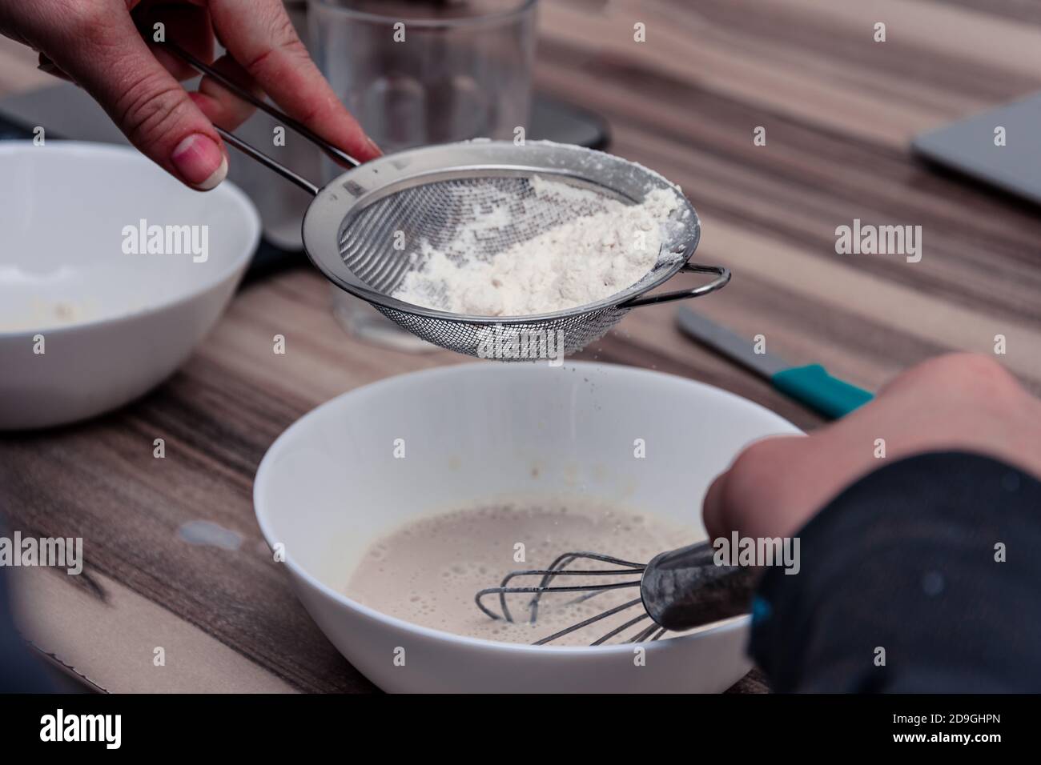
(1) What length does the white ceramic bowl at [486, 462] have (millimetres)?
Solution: 197 millimetres
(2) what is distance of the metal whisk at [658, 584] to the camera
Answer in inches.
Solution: 21.0 inches
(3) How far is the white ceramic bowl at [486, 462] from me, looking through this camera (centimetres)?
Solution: 65.9 centimetres
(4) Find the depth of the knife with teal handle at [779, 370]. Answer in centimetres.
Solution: 71.7 centimetres
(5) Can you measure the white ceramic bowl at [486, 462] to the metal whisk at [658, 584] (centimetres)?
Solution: 14.0 centimetres
